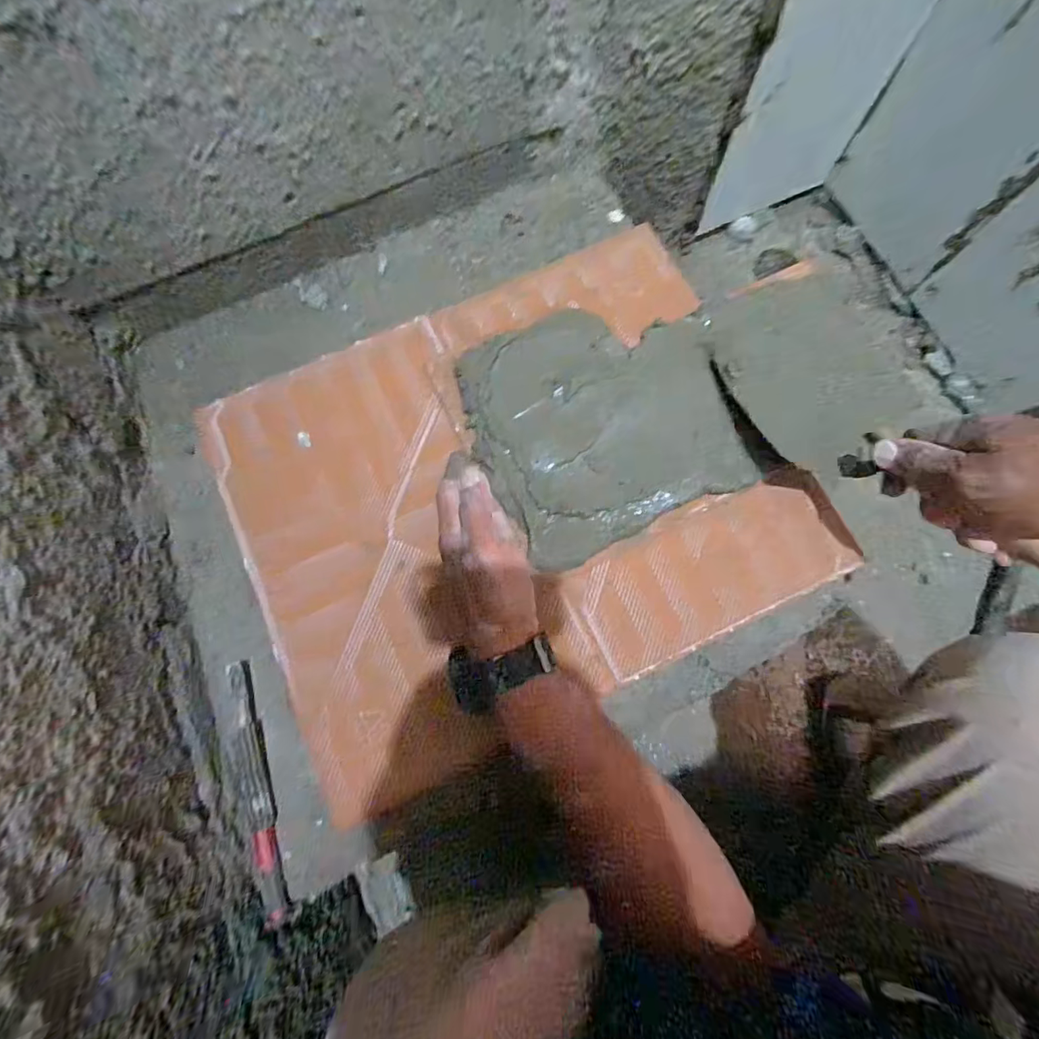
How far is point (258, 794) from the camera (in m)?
0.414
